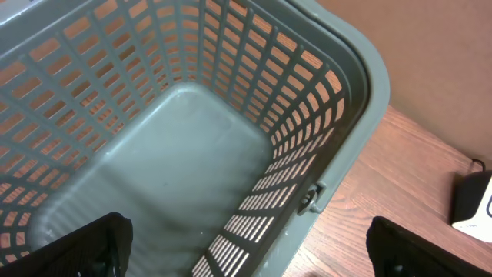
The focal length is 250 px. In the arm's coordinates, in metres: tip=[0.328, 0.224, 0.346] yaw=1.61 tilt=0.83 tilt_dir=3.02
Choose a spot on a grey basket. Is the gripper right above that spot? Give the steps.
Grey basket: pixel (361, 69)
Where the gripper would land: (209, 231)
Gap right in the picture ≈ 0.114 m
Gap up in the picture ≈ 0.134 m
Picture right, in the arm's axes = (cos(yaw), sin(yaw)) = (cos(1.61), sin(1.61)) = (-0.039, 0.999)
Picture up, in the arm's axes = (-sin(yaw), cos(yaw)) = (-0.999, -0.039)
Move = gap right × picture right + gap up × picture up = 0.114 × (-0.039, 0.999) + 0.134 × (-0.999, -0.039) = (-0.138, 0.109) m
Target = tip + move = (0.328, 0.224) + (-0.138, 0.109) = (0.190, 0.333) m
Length of the move = √((-0.138)² + 0.109²) = 0.176 m
Lined up (within 0.02 m)? 0.176 ≥ 0.02, so no
